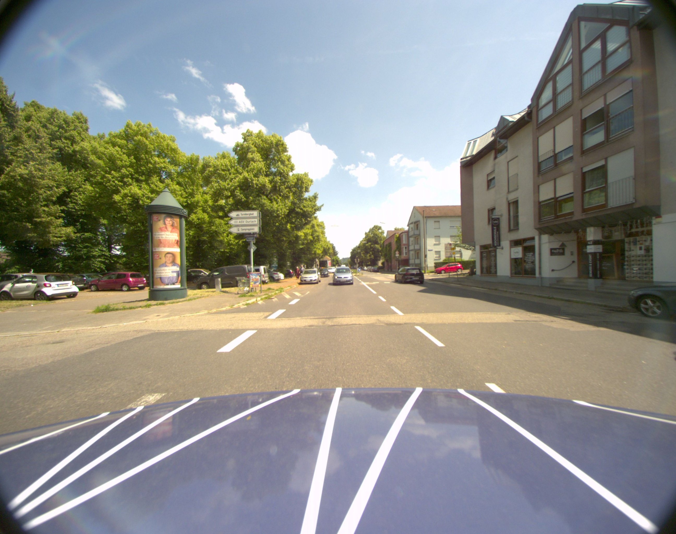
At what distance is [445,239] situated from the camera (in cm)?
4350

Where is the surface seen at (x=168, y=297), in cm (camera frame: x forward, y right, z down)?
(1088, -782, 128)

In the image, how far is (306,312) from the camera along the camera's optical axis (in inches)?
348

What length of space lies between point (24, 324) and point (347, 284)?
1694 cm

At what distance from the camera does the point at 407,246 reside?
172ft

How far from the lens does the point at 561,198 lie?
12.5 metres

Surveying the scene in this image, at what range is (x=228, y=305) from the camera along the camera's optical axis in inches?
428

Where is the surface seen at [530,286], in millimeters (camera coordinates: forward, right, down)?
(15223, 12268, 1075)

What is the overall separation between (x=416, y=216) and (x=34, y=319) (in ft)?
159

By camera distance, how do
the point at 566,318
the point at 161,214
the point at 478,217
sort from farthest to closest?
the point at 478,217 > the point at 161,214 > the point at 566,318

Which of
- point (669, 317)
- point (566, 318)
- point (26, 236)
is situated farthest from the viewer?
point (26, 236)

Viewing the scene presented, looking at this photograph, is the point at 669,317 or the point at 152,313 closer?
the point at 669,317

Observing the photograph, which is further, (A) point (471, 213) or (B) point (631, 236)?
(A) point (471, 213)

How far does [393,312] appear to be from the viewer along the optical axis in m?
8.95

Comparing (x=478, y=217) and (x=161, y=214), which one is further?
(x=478, y=217)

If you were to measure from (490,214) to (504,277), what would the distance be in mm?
5252

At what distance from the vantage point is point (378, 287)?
19.7 meters

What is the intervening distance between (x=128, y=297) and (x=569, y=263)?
2710 centimetres

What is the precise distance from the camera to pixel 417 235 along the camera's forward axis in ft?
147

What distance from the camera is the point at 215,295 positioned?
13.7m

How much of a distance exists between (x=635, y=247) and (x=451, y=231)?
112 ft

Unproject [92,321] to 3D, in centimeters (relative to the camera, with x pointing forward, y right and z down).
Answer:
(842, -874, 184)

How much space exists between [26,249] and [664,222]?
56.2 meters
